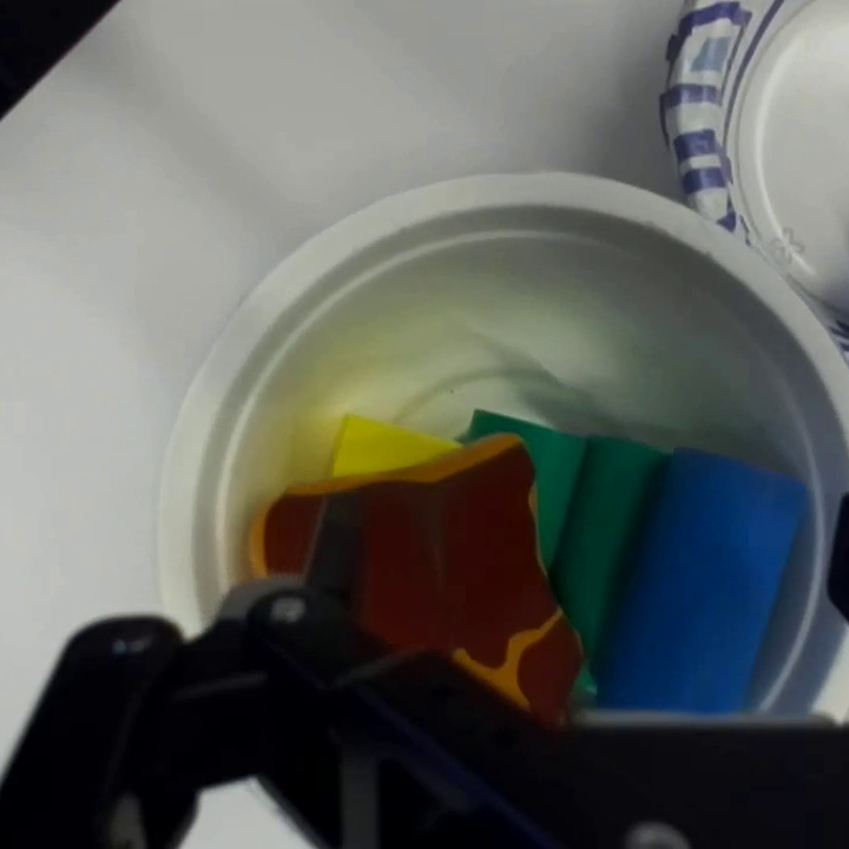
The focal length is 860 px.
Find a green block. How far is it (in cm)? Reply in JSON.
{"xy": [624, 464], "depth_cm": 22.4}
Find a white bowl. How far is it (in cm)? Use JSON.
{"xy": [535, 296], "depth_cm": 21.5}
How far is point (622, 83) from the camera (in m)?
0.242
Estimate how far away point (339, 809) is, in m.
0.101
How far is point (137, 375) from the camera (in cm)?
23.6
